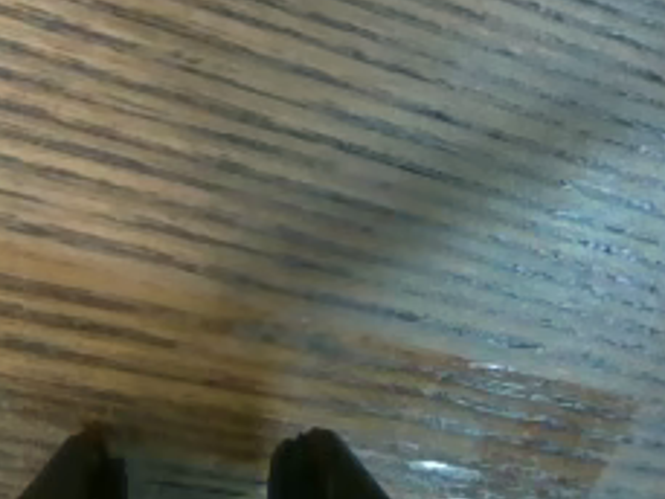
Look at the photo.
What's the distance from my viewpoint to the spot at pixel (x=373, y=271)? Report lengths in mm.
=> approximately 102 millimetres
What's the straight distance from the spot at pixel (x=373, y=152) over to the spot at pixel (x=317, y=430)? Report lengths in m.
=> approximately 0.028 metres
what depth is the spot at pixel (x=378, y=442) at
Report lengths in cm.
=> approximately 11.0 centimetres
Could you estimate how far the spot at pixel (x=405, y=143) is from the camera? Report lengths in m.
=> approximately 0.098 metres
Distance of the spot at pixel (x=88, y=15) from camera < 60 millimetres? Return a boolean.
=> false
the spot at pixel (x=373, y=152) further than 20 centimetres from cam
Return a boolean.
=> false
